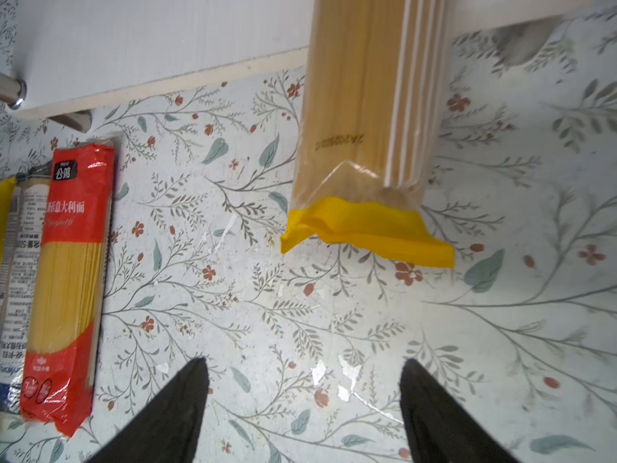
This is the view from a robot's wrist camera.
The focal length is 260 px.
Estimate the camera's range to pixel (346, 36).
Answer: Its depth is about 12.7 cm.
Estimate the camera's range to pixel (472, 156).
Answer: Depth: 19.2 cm.
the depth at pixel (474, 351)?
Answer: Its depth is about 18.2 cm.
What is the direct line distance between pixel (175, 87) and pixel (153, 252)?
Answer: I get 15.7 cm.
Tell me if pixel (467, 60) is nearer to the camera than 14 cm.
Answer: no
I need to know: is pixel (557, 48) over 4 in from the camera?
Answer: yes
